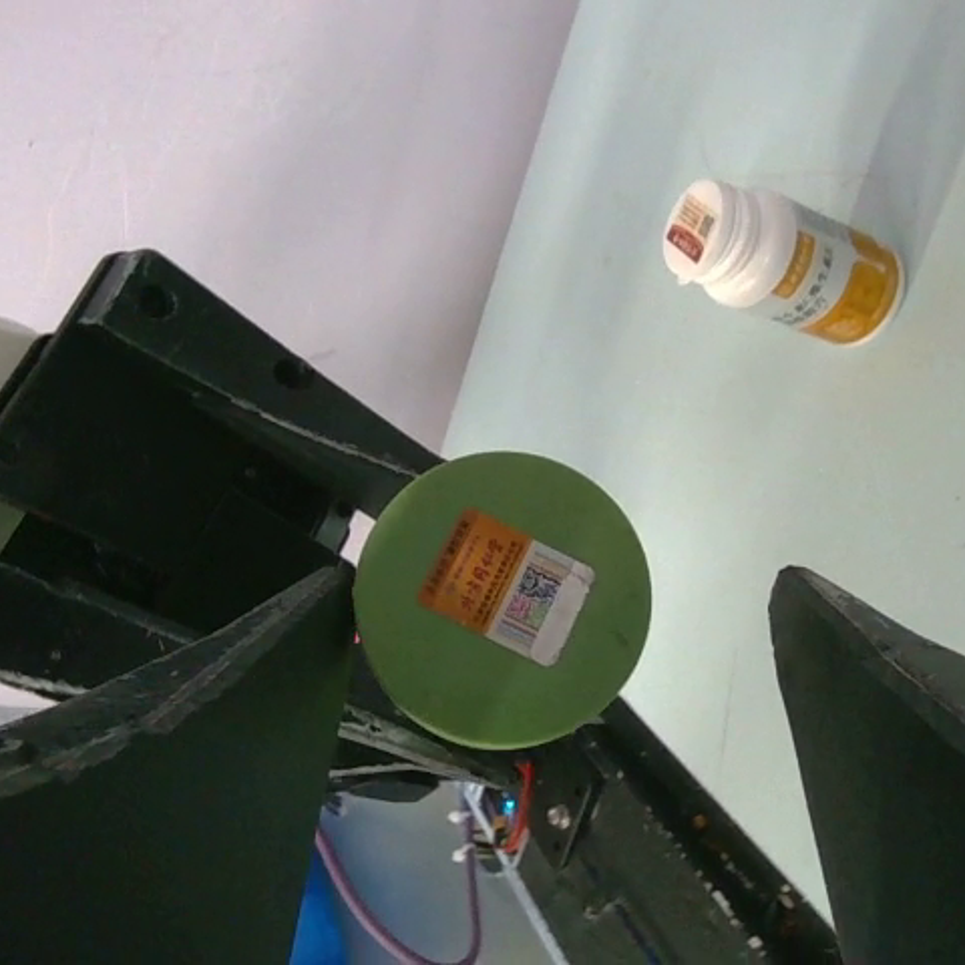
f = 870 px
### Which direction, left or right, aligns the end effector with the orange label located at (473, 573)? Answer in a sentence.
The orange label located at (473, 573) is positioned to the gripper's left.

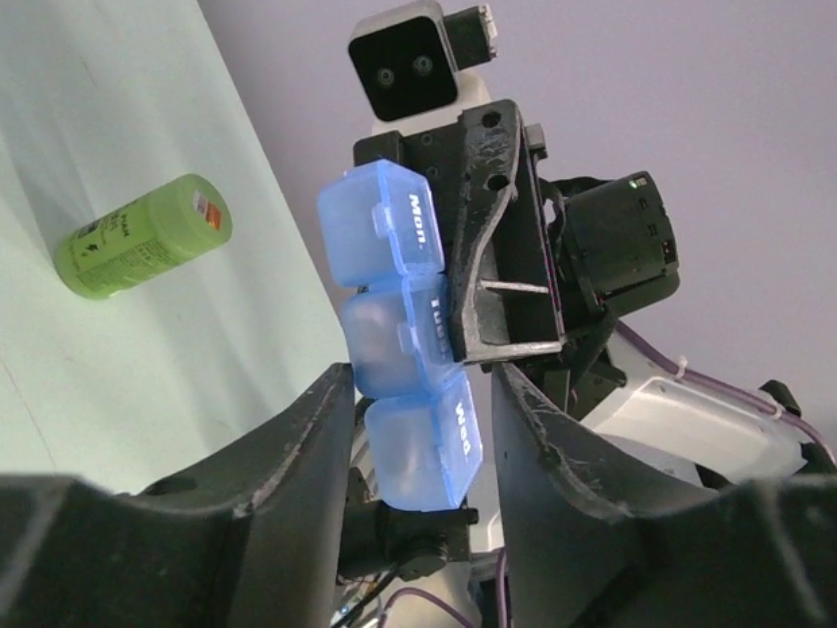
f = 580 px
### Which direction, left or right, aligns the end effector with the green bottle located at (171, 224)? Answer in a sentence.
The green bottle located at (171, 224) is positioned to the gripper's left.

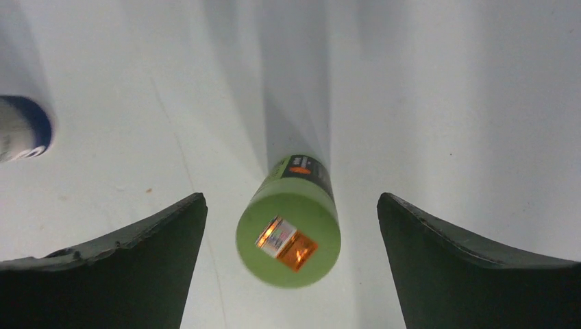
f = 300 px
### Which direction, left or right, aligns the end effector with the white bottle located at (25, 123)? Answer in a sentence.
The white bottle located at (25, 123) is positioned to the gripper's left.

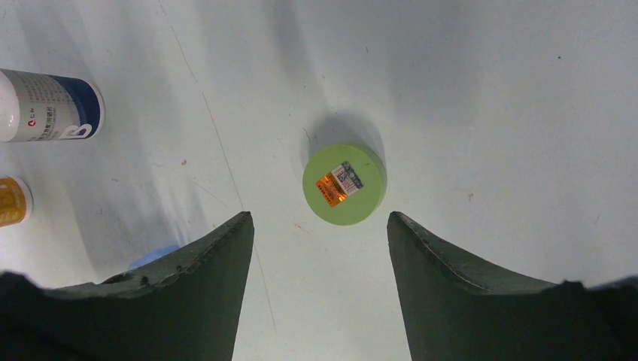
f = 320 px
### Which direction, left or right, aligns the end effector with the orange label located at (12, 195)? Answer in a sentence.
The orange label located at (12, 195) is positioned to the gripper's left.

